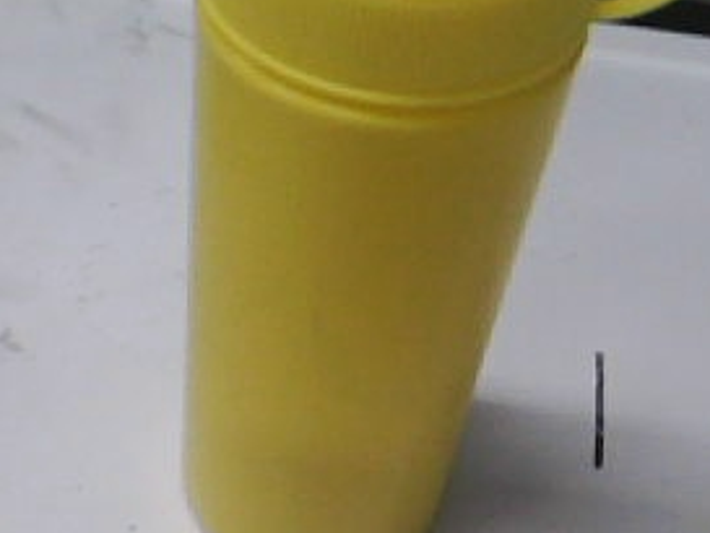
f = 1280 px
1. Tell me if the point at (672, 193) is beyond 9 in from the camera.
yes
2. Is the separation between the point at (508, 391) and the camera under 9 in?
no
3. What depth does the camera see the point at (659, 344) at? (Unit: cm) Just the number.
35.8
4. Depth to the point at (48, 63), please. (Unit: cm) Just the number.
41.0
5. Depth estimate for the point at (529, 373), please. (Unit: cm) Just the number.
34.5
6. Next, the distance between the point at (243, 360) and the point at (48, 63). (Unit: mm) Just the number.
205
